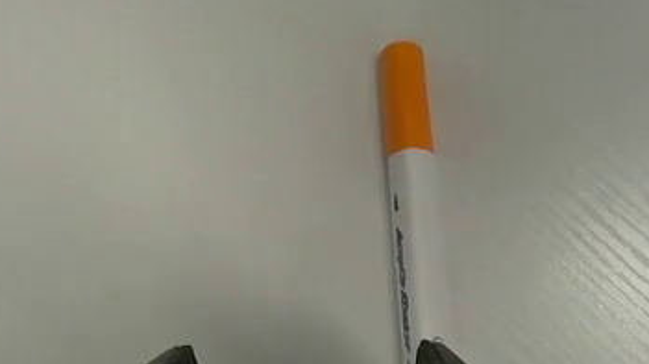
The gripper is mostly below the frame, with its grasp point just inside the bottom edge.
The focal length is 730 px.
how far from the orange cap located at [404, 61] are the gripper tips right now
9.3 cm
